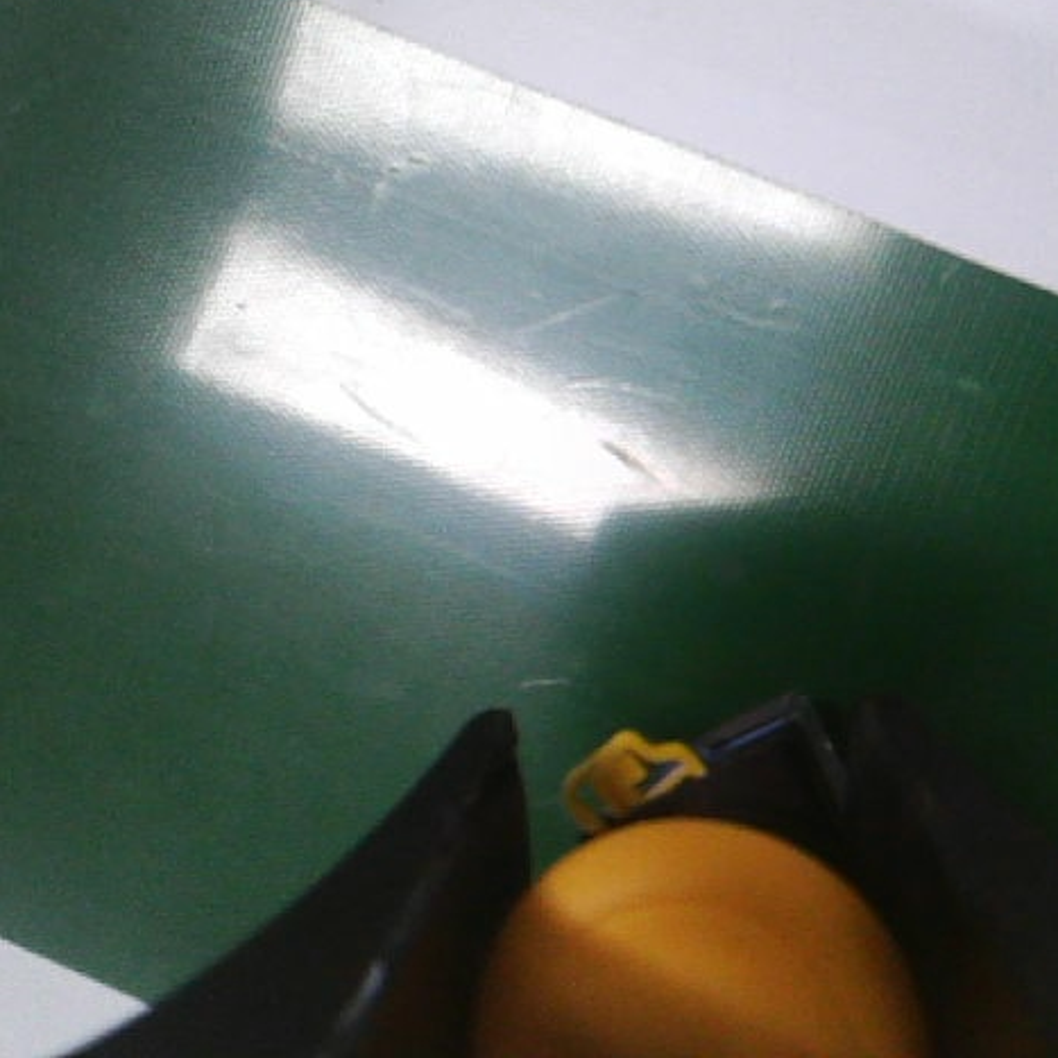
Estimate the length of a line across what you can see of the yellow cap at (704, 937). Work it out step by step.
Physical span ≈ 3.1 cm
Endpoints: (501, 937), (889, 937)
Span in the image = 889 - 501 = 388 px
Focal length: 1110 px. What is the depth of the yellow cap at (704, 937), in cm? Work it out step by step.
Distance = focal length × physical span / span in the image = 1110 × 3.1 / 388 = 8.9 cm
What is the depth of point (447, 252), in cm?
16.2
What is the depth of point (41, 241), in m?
0.165
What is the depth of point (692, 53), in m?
0.233
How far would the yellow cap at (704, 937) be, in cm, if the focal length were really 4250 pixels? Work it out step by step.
Distance = focal length × physical span / span in the image = 4250 × 3.1 / 388 = 34.0 cm
